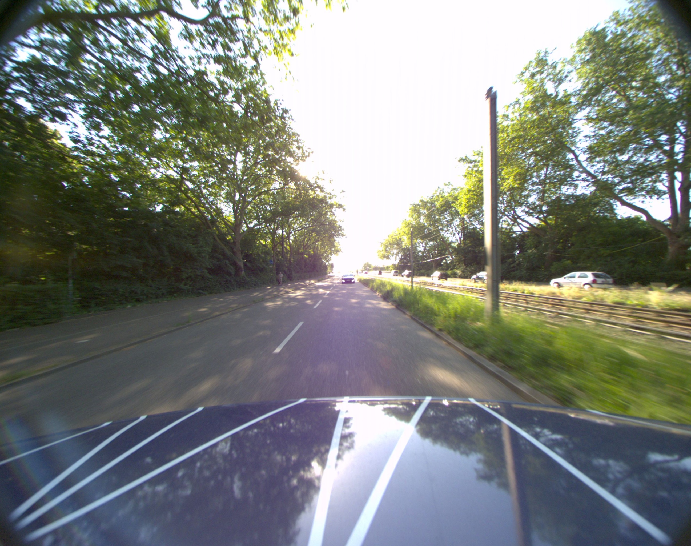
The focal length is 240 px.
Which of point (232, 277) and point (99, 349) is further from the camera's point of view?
point (232, 277)

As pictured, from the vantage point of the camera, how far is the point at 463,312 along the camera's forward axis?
6.33 m

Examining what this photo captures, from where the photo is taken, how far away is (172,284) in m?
15.7

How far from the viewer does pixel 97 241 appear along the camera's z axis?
12.0 meters

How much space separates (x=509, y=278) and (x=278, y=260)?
3277 cm

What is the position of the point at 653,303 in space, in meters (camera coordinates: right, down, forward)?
(11.08, 1.00, 8.77)

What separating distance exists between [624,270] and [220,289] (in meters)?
33.3

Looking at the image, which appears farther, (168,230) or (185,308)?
(168,230)

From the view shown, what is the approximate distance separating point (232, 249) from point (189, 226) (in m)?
4.53

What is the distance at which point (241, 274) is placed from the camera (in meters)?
22.7

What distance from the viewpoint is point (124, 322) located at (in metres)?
8.64

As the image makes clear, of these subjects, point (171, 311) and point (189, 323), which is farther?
point (171, 311)

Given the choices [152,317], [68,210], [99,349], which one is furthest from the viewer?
[68,210]

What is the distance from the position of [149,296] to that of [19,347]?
28.4ft

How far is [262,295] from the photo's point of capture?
59.9ft

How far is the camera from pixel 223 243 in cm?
2098

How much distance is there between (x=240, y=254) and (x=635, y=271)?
3308cm

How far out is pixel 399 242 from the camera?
79.5 metres

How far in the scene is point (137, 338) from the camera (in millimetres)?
6658

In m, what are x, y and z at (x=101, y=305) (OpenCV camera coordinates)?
(-11.84, 1.45, 11.74)

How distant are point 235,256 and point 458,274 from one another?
128 ft

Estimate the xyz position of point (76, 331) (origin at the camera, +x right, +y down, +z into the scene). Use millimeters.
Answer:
(-8169, 1688, 7339)

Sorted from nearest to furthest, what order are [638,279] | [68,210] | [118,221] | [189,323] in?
[189,323], [68,210], [118,221], [638,279]
